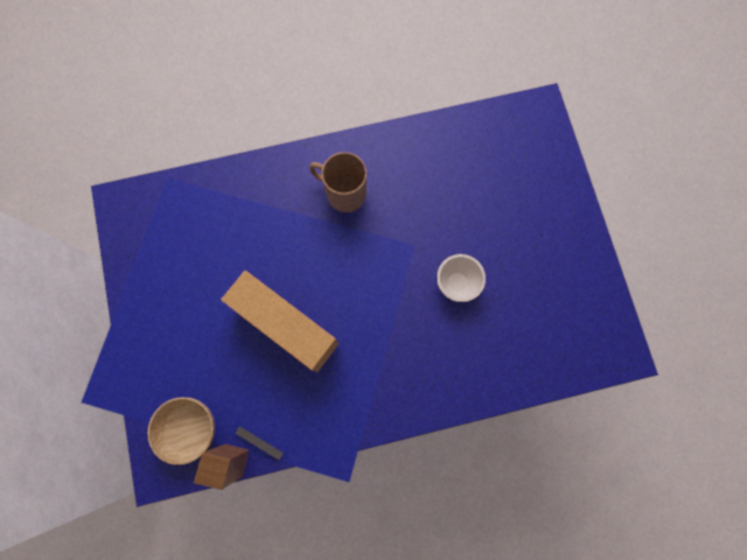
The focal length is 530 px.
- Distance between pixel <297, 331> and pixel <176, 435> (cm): 28.7
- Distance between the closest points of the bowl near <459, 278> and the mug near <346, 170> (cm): 18.8
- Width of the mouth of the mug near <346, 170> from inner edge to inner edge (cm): 7.3
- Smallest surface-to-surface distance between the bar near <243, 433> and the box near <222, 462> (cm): 1.3
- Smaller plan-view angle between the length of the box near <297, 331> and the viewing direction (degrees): 54
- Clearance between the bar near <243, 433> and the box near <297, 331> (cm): 14.6
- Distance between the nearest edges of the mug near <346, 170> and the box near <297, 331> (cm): 19.5
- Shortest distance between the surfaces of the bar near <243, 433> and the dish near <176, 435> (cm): 3.4
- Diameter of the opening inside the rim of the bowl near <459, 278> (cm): 7.6
